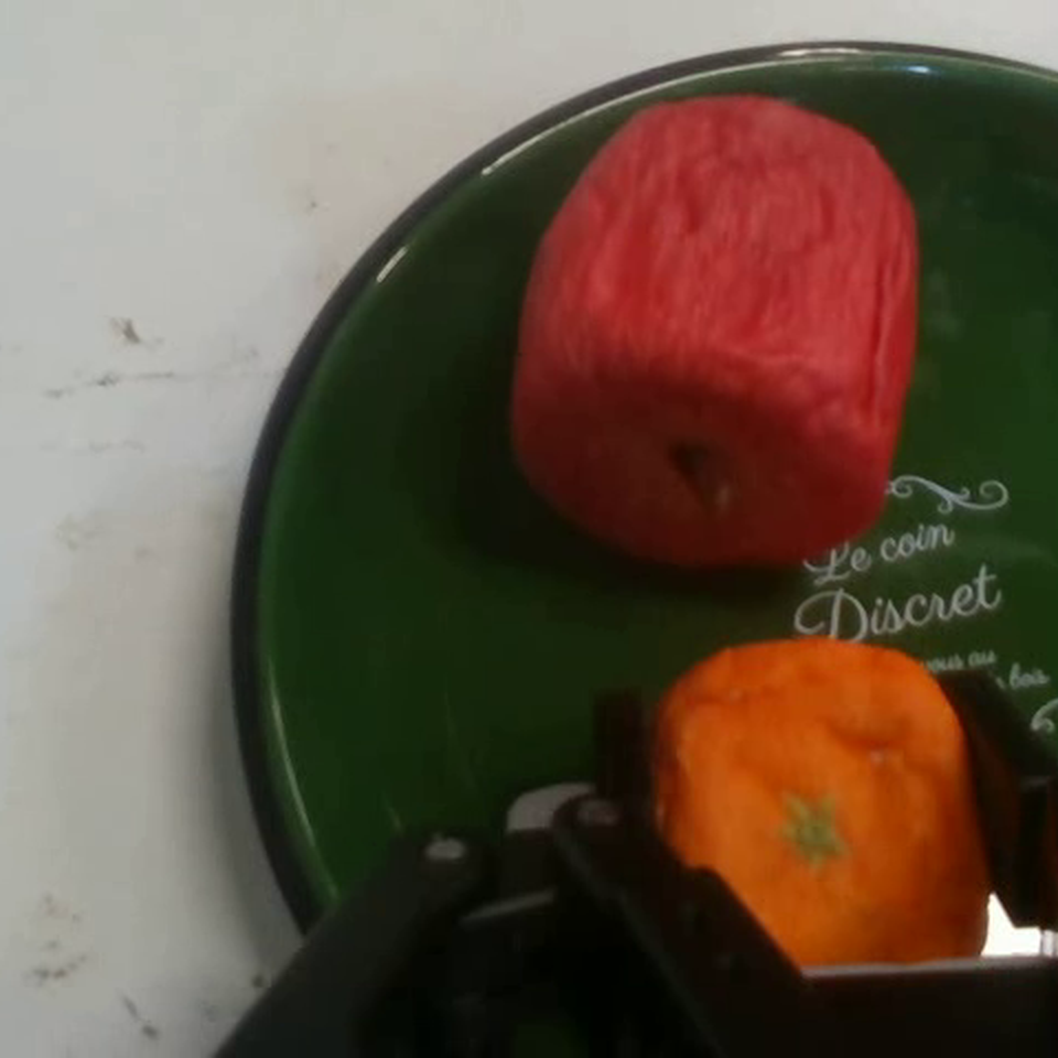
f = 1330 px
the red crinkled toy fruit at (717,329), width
~2.5 in.

